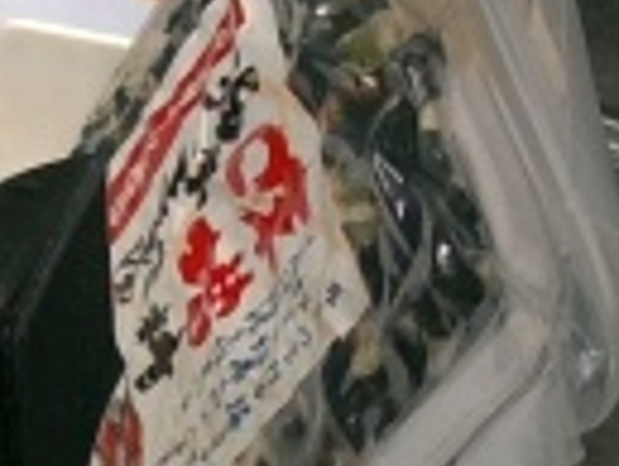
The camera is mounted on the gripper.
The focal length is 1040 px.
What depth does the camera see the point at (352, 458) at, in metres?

0.160 metres

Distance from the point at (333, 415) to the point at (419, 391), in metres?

0.023 metres

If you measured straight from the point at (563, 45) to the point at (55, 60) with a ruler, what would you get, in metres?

0.203 metres

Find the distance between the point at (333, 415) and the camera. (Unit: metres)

0.167 metres

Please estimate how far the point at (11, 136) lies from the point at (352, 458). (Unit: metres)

0.200 metres

